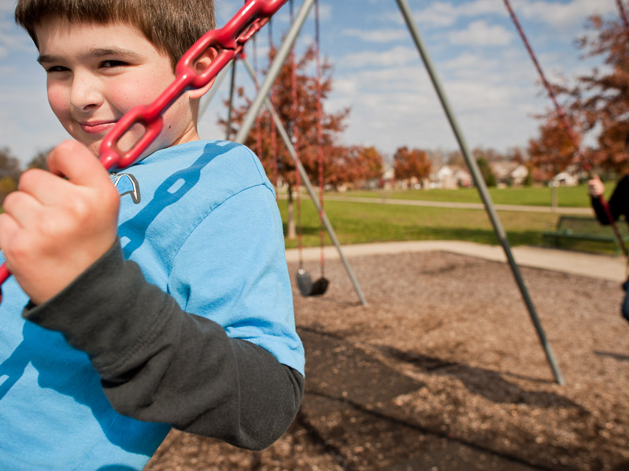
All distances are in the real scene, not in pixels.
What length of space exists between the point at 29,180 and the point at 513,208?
27204 millimetres

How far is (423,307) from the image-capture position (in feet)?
21.2

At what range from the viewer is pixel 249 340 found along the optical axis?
68 centimetres

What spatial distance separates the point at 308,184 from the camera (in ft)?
19.0

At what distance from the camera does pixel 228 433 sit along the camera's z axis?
623mm

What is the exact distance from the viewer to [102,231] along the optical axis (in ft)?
1.52

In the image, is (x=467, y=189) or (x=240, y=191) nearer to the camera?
(x=240, y=191)

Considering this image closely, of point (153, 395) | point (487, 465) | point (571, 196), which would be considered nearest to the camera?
point (153, 395)

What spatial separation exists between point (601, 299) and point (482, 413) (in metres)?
4.38

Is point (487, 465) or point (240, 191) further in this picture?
point (487, 465)

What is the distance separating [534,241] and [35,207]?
1366 centimetres

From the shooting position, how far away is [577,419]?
3.46 meters

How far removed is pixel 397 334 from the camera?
5.33 metres

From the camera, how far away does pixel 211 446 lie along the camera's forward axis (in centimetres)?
307

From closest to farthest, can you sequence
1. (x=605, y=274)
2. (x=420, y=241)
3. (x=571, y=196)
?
(x=605, y=274) → (x=420, y=241) → (x=571, y=196)

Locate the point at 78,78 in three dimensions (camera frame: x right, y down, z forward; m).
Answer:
(-0.41, -0.28, 0.79)

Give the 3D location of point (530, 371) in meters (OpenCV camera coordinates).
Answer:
(2.03, 1.28, 4.33)

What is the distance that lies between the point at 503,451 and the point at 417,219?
17.5m

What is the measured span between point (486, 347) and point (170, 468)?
11.3ft

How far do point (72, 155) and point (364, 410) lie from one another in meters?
3.42

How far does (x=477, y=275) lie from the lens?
330 inches

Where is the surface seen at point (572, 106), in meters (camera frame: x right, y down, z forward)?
(5.77, -2.89, 10.36)

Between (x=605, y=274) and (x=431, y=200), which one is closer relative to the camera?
(x=605, y=274)
